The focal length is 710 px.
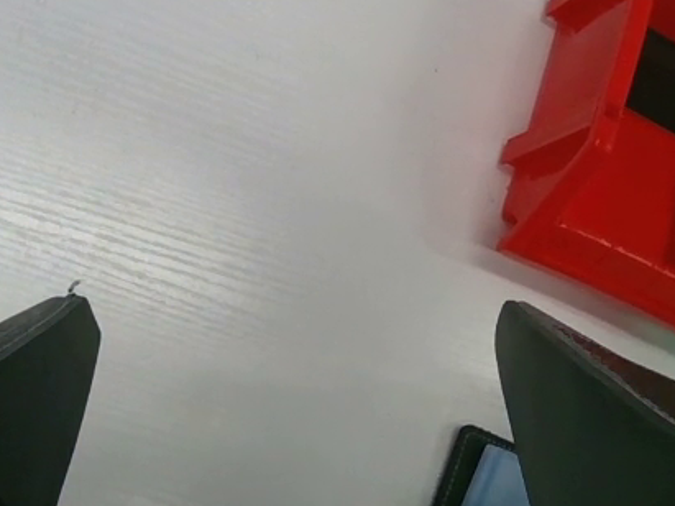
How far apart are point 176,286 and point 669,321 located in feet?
0.767

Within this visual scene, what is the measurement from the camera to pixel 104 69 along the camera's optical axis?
11.83 inches

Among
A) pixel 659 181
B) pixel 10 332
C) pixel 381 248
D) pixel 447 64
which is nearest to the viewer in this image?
pixel 10 332

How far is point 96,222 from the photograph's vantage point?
0.958ft

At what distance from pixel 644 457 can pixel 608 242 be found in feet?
0.834

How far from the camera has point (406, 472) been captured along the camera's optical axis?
1.066 ft

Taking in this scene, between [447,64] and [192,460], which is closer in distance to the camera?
[192,460]

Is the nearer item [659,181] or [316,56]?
[316,56]

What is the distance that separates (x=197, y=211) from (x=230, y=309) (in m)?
0.045

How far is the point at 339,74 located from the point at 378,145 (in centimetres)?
3.9

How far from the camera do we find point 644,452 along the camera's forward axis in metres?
0.082

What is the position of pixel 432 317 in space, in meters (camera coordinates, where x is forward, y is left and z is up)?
(0.339, -0.044, -0.030)

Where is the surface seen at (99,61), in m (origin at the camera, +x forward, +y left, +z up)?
(0.300, 0.103, 0.082)

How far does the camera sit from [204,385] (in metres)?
0.299

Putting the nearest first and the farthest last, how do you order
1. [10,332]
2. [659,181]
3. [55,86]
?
[10,332] → [55,86] → [659,181]

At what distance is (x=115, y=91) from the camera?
0.301 m

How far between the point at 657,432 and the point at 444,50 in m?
0.305

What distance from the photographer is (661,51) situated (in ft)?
1.306

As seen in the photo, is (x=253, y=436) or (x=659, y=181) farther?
(x=659, y=181)

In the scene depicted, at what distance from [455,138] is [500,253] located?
61mm

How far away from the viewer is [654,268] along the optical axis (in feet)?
1.072

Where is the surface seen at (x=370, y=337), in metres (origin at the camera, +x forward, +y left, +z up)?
(0.327, -0.015, -0.038)

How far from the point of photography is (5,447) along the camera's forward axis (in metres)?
0.107
